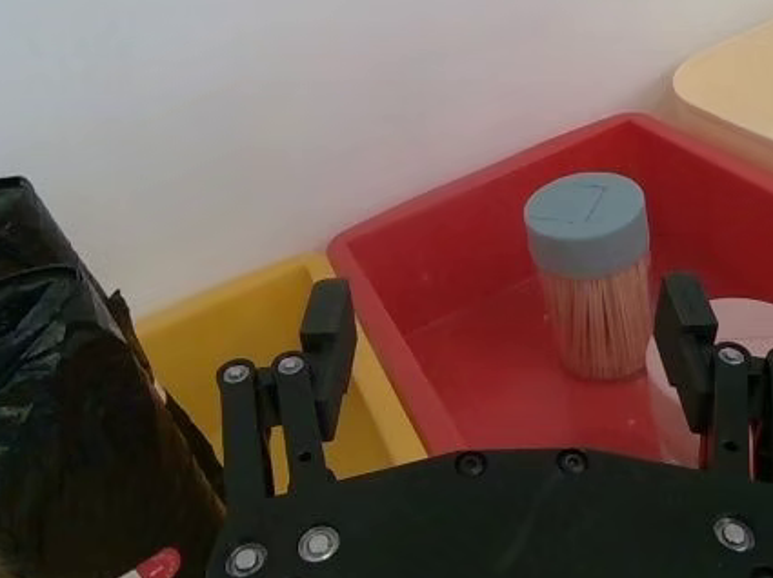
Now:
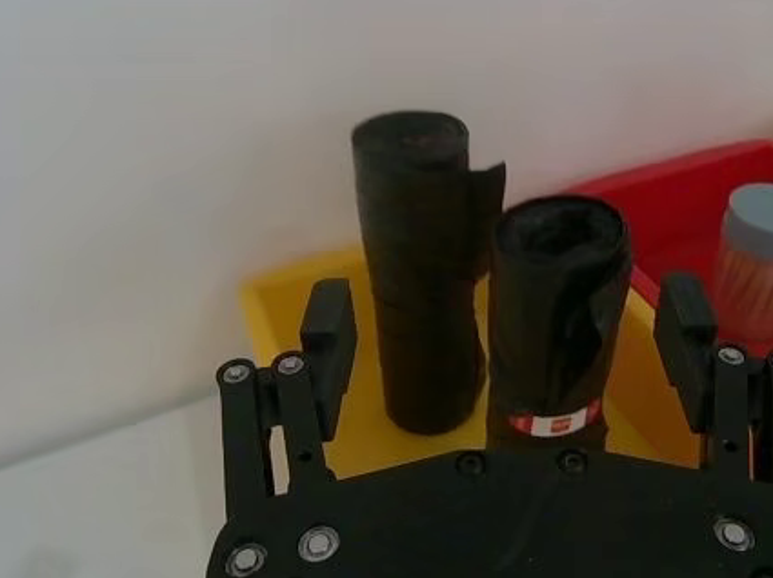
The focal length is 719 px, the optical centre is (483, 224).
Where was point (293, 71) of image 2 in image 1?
out of view
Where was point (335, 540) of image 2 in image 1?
on the gripper
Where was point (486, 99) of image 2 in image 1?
[177, 141]
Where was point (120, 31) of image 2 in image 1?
out of view
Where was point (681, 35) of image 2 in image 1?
[451, 11]
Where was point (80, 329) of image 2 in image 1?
out of view
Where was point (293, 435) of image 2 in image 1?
on the gripper
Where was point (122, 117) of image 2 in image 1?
out of view
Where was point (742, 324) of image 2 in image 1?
[588, 362]
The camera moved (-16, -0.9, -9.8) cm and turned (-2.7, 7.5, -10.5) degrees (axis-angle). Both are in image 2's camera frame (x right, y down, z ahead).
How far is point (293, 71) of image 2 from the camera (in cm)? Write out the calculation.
In image 1: out of view, so can't triangulate
Estimated depth ≈ 32.0 cm
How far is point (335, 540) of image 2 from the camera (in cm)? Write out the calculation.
In image 1: it moves with the camera, so can't triangulate
Estimated depth ≈ 10.9 cm
